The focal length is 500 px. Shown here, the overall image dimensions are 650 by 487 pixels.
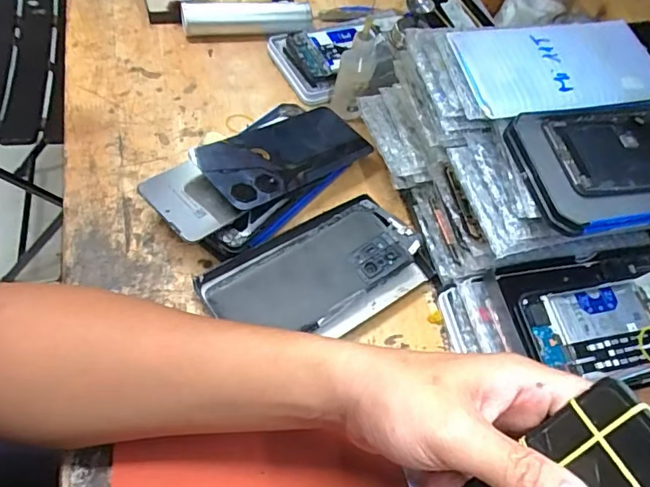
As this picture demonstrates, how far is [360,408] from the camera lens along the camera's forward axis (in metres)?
0.252

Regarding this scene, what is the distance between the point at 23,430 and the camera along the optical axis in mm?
284

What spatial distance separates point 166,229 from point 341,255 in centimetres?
14.6

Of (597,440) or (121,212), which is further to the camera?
(121,212)

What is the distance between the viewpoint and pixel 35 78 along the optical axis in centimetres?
91.6

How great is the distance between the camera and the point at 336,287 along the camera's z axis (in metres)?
0.405

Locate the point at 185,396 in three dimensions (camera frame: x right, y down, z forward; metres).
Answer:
(-0.077, 0.084, 0.279)

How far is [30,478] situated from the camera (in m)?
0.481

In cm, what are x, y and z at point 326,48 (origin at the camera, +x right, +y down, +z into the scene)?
(0.2, -21.0, 53.2)

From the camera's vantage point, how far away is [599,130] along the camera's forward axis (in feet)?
1.204

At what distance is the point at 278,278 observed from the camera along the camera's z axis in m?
0.404

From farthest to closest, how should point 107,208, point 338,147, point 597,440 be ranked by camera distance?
point 338,147, point 107,208, point 597,440

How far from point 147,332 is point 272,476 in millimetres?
127

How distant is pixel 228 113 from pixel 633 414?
0.414m

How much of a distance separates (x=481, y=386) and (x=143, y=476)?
0.703 feet

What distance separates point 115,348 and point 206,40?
383 millimetres

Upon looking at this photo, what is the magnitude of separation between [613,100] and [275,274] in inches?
11.43

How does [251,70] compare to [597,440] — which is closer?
[597,440]

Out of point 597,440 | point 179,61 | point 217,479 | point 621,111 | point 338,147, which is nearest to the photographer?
point 597,440

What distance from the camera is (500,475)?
0.218 m

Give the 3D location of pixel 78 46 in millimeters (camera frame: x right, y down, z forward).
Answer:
(-246, -197, 498)

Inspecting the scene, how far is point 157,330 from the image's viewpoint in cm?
28.6

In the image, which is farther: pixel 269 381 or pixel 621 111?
pixel 621 111
